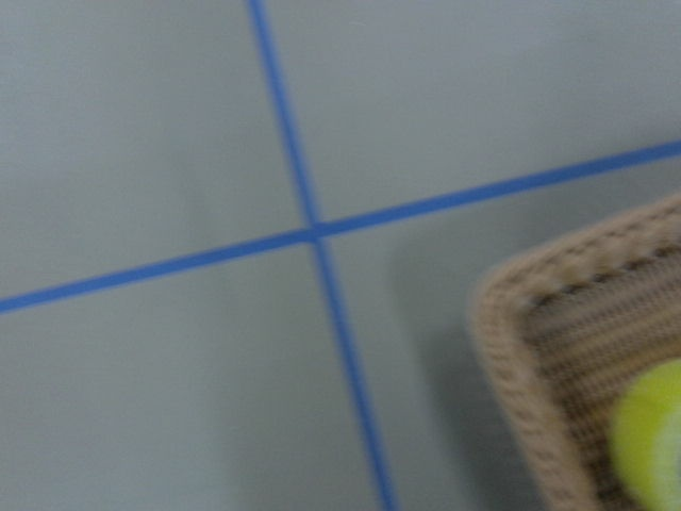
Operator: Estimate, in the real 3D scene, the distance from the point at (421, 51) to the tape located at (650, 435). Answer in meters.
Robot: Around 0.289m
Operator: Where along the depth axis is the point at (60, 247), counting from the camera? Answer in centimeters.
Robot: Around 36.9cm
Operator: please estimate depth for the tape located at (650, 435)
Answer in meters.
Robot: Around 0.291m
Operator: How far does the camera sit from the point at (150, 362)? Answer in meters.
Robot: Around 0.364m
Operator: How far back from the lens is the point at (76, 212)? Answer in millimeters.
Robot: Around 369mm
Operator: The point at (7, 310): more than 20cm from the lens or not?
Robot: Yes
